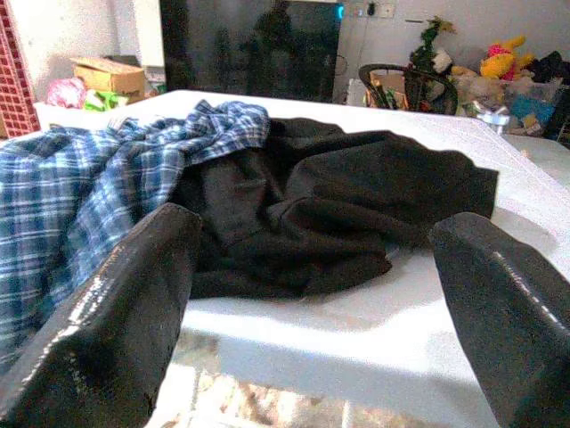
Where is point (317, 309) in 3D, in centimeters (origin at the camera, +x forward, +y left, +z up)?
(22.1, -2.1, -6.1)

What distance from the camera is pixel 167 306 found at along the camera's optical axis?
0.078m

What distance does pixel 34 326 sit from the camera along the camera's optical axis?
0.655 feet

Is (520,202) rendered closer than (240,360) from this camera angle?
No

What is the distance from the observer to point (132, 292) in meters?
0.063

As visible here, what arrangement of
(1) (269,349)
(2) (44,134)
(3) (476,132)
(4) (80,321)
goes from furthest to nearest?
(3) (476,132)
(2) (44,134)
(1) (269,349)
(4) (80,321)

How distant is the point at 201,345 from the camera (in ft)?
0.696

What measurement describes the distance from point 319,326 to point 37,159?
20.5 cm

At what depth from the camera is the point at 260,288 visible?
220 mm

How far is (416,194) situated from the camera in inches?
11.05

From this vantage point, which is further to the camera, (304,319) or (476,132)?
(476,132)

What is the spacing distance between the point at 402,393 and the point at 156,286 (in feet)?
0.589

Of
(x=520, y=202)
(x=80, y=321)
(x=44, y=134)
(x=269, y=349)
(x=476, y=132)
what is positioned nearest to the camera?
(x=80, y=321)

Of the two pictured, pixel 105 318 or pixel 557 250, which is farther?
pixel 557 250

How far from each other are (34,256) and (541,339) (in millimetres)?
228

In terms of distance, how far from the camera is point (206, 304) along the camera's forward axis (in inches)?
8.76

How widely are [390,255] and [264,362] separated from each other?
12.6 cm

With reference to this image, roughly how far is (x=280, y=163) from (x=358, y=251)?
0.332 ft

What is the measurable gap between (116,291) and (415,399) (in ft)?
0.638

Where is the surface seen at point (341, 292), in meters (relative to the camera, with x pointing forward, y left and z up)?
(0.235, -0.038, -0.054)

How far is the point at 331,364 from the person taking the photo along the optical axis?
0.654ft

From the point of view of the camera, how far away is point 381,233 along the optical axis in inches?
9.96

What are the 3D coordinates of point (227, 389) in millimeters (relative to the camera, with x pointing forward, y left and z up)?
(984, 151, -487)
